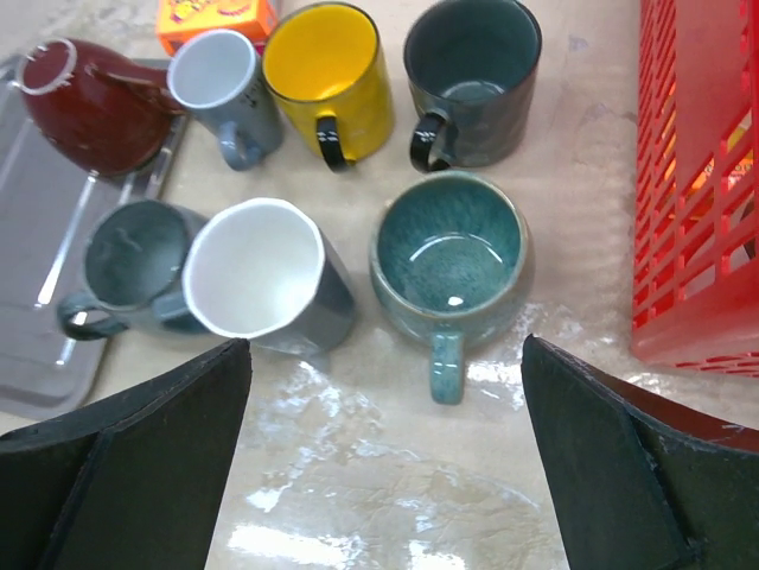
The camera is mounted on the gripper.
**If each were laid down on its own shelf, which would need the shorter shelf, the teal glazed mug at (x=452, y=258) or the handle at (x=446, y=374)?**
the handle

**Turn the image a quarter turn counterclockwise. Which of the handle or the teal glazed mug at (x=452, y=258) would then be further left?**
the teal glazed mug

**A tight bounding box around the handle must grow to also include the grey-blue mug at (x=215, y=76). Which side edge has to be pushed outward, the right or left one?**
left

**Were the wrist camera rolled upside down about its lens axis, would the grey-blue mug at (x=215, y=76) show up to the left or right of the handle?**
right

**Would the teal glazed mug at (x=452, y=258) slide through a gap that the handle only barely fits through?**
no

